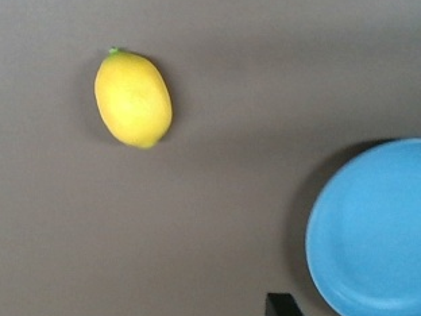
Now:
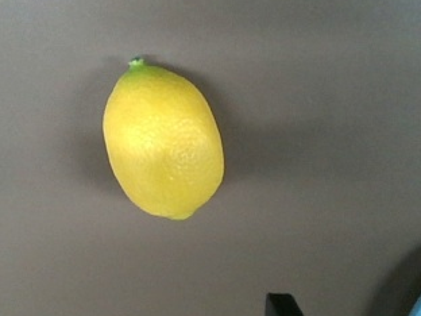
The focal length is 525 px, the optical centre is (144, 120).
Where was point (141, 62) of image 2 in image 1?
[116, 50]
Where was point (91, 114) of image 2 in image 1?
[86, 86]
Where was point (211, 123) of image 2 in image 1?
[161, 83]
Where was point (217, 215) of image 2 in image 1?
[177, 153]
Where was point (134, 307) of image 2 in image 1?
[125, 223]
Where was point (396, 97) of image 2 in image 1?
[286, 65]
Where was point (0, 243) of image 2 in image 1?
[32, 182]
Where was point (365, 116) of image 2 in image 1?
[267, 79]
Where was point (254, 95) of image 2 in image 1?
[193, 69]
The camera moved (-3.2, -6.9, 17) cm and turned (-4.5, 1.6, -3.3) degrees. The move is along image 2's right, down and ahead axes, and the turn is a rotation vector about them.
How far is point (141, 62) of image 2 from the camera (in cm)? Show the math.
In image 1: (116, 50)
Lens distortion: small
Without the rotation = (116, 50) rotated by (4.5, -1.6, 3.3) degrees = (106, 5)
Shift in y = 5 − 62 = -57 px
Pixels from centre = 5 − 120 = -115 px
Depth = (focal length × move down − pixels from centre × move ahead) / shift = (525 × (-6.9) − (-115) × 17) / (-57) = (-3622.5 − (-1955)) / (-57) = -1667.5 / (-57) = 29.3 cm
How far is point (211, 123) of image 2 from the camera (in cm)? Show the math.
In image 1: (161, 83)
Lens distortion: small
Without the rotation = (161, 83) rotated by (4.5, -1.6, 3.3) degrees = (150, 42)
Shift in y = 42 − 123 = -81 px
Pixels from centre = 42 − 120 = -78 px
Depth = (focal length × move down − pixels from centre × move ahead) / shift = (525 × (-6.9) − (-78) × 17) / (-81) = (-3622.5 − (-1326)) / (-81) = -2296.5 / (-81) = 28.4 cm
